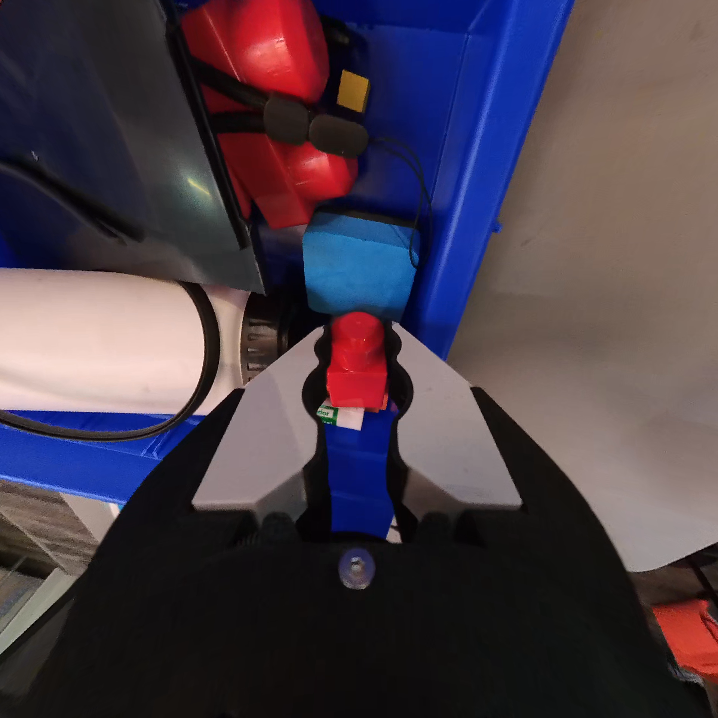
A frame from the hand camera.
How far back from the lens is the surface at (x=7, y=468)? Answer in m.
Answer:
around 0.162 m
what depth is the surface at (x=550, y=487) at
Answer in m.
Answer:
around 0.066 m
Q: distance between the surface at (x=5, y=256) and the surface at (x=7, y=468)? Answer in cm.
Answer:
around 12.7 cm
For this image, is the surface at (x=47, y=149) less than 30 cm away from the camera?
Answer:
yes
